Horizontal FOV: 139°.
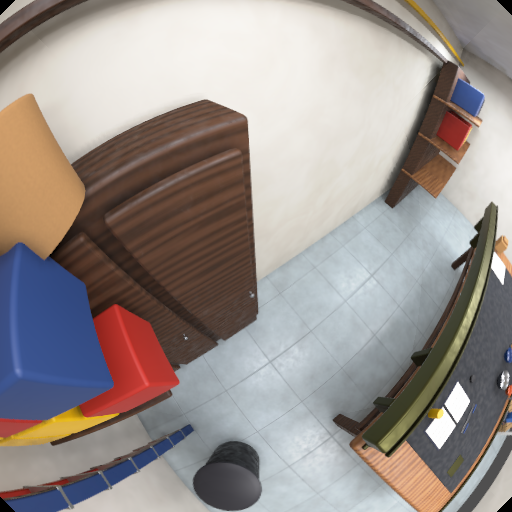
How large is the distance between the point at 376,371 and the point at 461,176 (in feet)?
12.628

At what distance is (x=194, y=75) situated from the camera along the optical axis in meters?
0.510

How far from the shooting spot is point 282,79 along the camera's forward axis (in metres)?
0.691

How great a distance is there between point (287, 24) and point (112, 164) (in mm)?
841

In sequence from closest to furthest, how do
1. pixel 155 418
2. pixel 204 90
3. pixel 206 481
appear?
pixel 204 90 < pixel 206 481 < pixel 155 418

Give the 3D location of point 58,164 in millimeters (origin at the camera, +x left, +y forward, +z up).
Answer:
(359, 239, 166)

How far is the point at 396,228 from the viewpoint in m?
2.569

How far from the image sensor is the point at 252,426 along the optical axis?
4.870 ft

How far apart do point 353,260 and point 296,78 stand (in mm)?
2072

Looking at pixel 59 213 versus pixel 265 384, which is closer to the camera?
pixel 59 213

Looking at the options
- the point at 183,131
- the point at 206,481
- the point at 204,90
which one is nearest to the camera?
the point at 183,131

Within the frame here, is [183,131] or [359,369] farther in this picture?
[359,369]

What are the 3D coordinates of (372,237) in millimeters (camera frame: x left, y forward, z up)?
(-1534, 2494, 244)

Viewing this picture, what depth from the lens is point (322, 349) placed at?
6.046 feet

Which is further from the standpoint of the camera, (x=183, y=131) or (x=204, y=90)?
(x=204, y=90)

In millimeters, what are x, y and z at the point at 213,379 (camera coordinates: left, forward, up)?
(398, 1725, -1156)

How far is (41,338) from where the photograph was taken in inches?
6.69

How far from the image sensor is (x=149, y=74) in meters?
0.423

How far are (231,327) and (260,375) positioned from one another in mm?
594

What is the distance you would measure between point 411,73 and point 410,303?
2457mm

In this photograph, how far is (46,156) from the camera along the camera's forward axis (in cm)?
20.3

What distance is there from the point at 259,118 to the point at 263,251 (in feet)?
3.773

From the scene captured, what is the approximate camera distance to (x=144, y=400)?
50.6 centimetres
